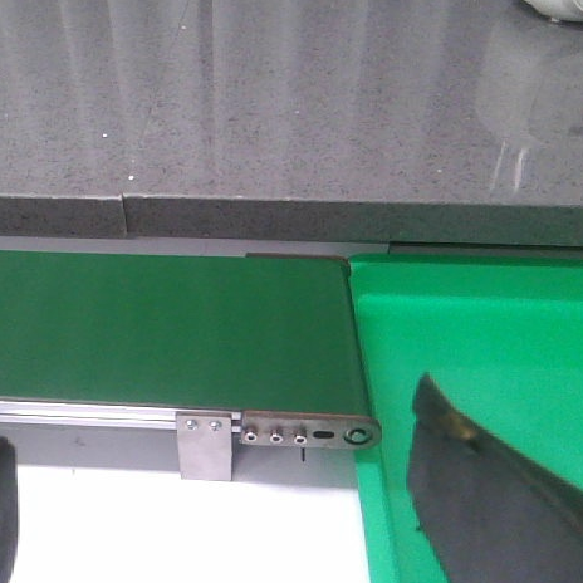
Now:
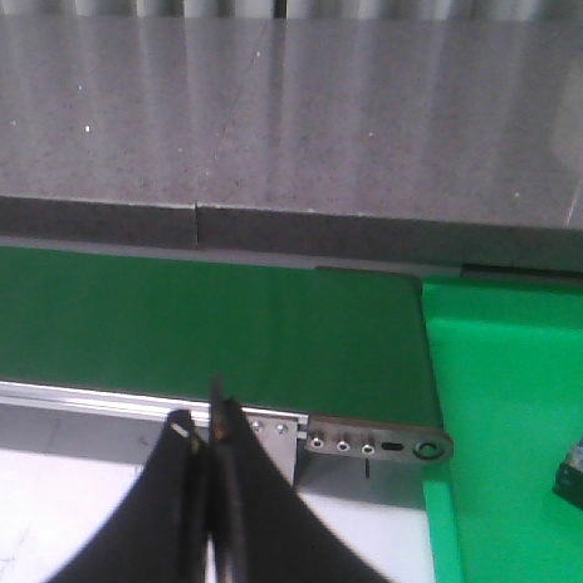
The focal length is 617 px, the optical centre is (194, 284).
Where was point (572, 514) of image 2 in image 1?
hidden
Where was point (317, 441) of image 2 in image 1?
[251, 435]
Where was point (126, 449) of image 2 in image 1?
[63, 451]
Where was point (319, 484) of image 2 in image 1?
[258, 470]
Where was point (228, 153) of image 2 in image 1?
[154, 138]
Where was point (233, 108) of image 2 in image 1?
[158, 88]
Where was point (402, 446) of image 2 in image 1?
[333, 434]
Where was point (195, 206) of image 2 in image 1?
[121, 197]
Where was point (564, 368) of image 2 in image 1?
[488, 339]
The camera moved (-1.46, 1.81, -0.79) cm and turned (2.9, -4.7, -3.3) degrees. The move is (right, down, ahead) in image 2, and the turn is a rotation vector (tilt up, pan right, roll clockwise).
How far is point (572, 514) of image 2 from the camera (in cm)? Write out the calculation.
In image 1: hidden, so can't triangulate
Depth by eye ≈ 38.1 cm
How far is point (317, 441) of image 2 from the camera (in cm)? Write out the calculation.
In image 1: (251, 435)
Lens distortion: small
Without the rotation = (251, 435) rotated by (-2.9, 4.7, 3.3) degrees = (294, 475)
Shift in y = 475 − 441 = 34 px
Pixels from centre = 475 − 284 = 191 px
Depth = (focal length × move down − pixels from centre × move ahead) ÷ shift = (617 × 1.81 − 191 × (-0.79)) ÷ 34 = (1116.77 − (-150.89)) ÷ 34 = 1267.66 ÷ 34 = 37.3 cm
